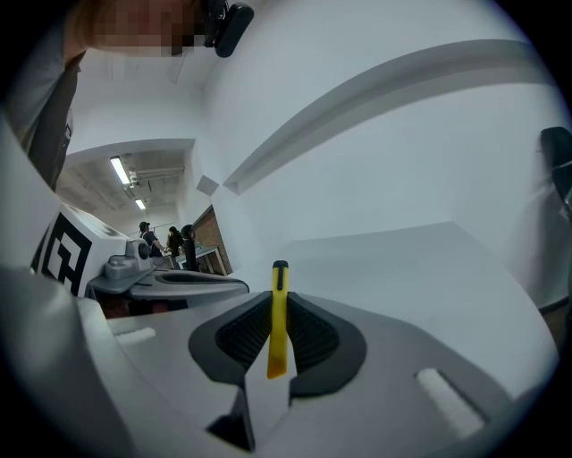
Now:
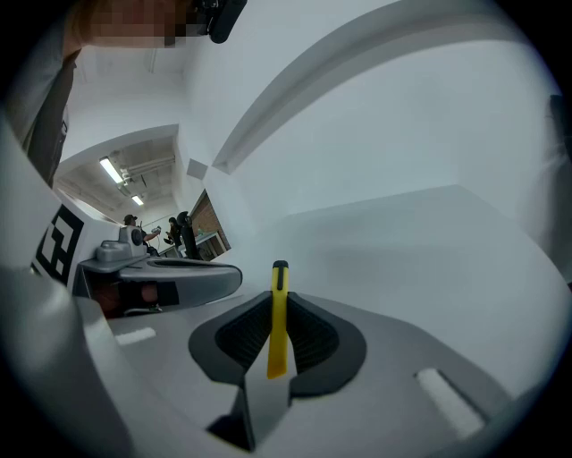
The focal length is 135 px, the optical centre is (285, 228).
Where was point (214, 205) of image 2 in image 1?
[219, 221]
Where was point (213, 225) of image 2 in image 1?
[213, 241]
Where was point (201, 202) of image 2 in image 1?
[205, 216]
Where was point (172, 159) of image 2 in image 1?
[180, 170]
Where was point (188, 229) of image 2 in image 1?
[190, 242]
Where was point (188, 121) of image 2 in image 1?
[204, 138]
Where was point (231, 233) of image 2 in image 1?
[233, 250]
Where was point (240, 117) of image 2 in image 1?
[258, 145]
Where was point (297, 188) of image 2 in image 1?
[304, 217]
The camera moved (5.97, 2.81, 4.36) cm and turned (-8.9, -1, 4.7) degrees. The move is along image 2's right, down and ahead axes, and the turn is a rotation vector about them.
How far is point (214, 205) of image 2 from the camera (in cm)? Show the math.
In image 1: (219, 221)
Lens distortion: small
Corrected for the turn = (219, 221) rotated by (8.9, 1, -4.7) degrees = (220, 205)
Shift in x = 220 - 214 = 6 px, too small to triangulate
Depth ~ 141.4 cm
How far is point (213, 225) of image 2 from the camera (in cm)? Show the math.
In image 1: (213, 241)
Lens distortion: small
Corrected for the turn = (213, 241) rotated by (8.9, 1, -4.7) degrees = (217, 226)
Shift in x = 217 - 213 = 4 px, too small to triangulate
Depth ~ 247.2 cm
